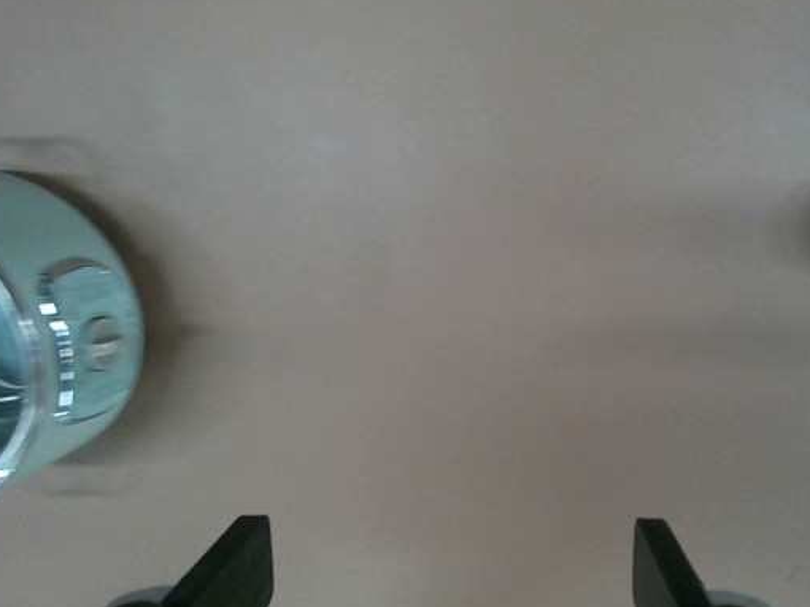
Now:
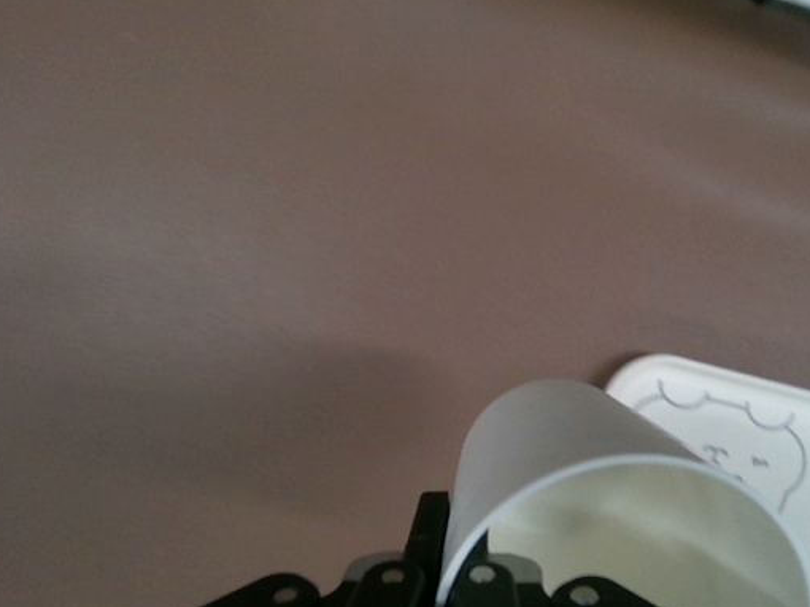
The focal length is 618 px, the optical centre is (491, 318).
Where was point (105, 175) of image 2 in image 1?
out of view
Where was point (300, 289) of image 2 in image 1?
[659, 44]
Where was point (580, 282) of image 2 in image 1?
out of view
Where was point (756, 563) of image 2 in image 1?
out of view
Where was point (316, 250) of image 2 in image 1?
[664, 14]
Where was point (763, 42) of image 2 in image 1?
out of view
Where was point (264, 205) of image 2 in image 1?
out of view
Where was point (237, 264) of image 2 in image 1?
[614, 37]
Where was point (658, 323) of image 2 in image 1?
out of view
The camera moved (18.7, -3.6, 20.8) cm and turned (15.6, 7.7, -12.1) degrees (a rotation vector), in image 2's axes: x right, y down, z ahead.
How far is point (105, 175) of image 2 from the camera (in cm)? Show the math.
Match in image 1: out of view, so can't triangulate
Depth by eye ≈ 31.0 cm
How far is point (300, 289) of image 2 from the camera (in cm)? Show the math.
Match in image 1: (659, 44)
Lens distortion: small
Corrected for the turn = (659, 44) rotated by (-15.6, -7.7, 12.1) degrees = (596, 260)
Shift in x = 596 - 300 = 296 px
Pixels from centre = 596 - 491 = 105 px
Depth = (focal length × move right - pixels from centre × move ahead) / shift = (618 × 18.7 - 105 × 20.8) / 296 = (11556.6 - 2184) / 296 = 9372.6 / 296 = 31.7 cm
